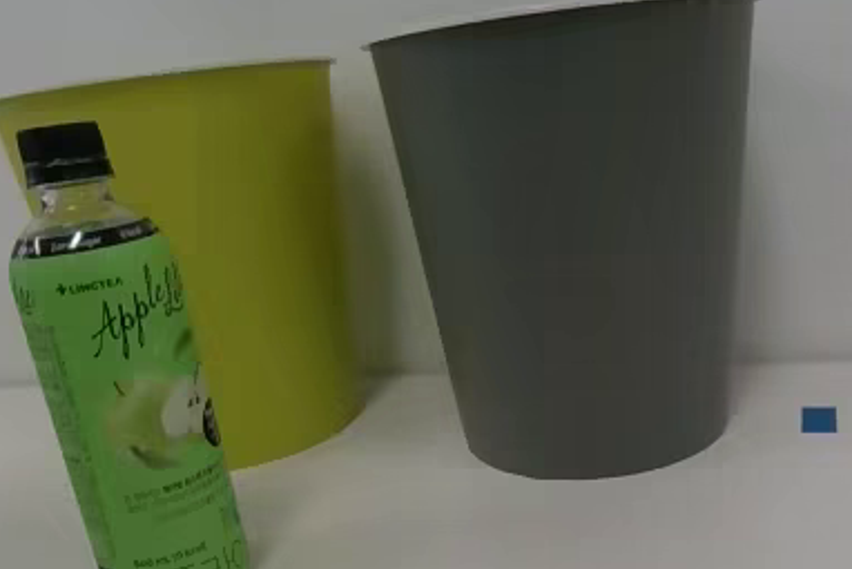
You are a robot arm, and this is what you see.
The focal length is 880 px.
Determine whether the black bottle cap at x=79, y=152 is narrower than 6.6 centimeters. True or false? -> True.
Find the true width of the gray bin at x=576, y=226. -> Approximately 16 centimeters.
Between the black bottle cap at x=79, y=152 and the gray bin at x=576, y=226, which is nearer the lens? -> The black bottle cap.
